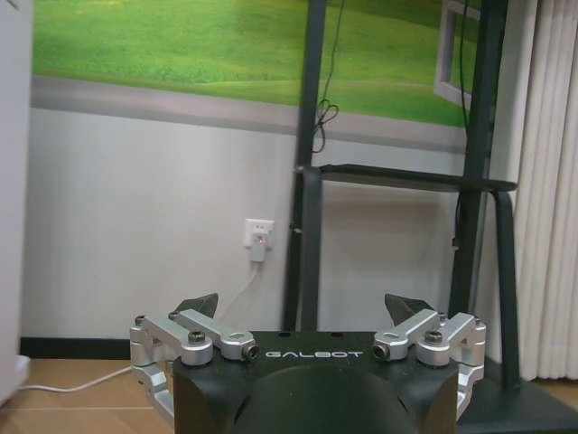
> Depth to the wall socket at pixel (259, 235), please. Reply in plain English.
The wall socket at pixel (259, 235) appears at a camera distance of 1016 mm.
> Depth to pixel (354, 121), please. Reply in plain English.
Pixel (354, 121) appears at a camera distance of 1061 mm.
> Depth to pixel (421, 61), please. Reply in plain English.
Pixel (421, 61) appears at a camera distance of 1081 mm.
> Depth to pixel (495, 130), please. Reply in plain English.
Pixel (495, 130) appears at a camera distance of 1096 mm.
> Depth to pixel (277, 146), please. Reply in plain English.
Pixel (277, 146) appears at a camera distance of 1029 mm.
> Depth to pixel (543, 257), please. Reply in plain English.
Pixel (543, 257) appears at a camera distance of 1040 mm.
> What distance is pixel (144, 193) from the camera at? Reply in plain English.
Seen from the camera, pixel (144, 193) lies at a depth of 981 mm.
